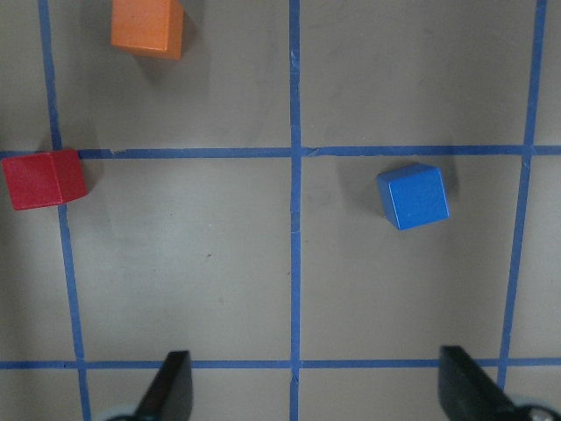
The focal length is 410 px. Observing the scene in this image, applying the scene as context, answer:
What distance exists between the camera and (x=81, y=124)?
0.414 m

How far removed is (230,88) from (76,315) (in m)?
0.302

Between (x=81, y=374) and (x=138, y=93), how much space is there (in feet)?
1.064

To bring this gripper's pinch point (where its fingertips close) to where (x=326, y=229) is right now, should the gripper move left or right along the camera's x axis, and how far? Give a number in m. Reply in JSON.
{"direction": "right", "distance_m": 0.035}

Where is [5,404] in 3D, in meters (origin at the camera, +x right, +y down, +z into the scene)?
(-0.328, 0.230, 0.478)

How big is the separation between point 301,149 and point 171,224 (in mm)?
159

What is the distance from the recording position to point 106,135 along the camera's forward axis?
1.364ft

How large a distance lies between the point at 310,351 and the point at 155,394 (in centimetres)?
36.9

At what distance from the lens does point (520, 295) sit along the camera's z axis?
1.472 ft

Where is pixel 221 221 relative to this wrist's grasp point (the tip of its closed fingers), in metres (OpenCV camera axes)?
(-0.077, -0.046, 0.273)

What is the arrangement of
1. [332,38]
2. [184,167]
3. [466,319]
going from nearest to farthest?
[332,38] → [184,167] → [466,319]

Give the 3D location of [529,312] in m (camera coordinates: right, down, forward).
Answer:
(0.276, 0.114, 0.453)

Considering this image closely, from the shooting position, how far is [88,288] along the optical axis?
1.471 feet

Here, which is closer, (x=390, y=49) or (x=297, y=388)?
(x=390, y=49)

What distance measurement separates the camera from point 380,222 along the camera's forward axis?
433 mm

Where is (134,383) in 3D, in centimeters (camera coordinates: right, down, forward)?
(-17.1, 20.1, 47.1)

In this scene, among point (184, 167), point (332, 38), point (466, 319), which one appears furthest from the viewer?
point (466, 319)

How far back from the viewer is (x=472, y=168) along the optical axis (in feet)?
1.381

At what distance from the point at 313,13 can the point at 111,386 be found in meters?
0.462

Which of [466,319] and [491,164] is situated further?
[466,319]

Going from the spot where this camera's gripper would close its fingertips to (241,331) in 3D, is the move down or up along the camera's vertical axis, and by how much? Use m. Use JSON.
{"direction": "down", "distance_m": 0.079}

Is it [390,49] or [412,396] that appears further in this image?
[412,396]

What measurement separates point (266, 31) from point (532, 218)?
337 mm

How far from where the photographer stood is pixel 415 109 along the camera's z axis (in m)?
0.409

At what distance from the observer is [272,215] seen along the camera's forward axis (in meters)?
0.431

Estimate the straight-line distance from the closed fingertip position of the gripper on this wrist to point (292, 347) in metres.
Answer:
0.317

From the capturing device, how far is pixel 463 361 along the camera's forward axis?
5.12 inches
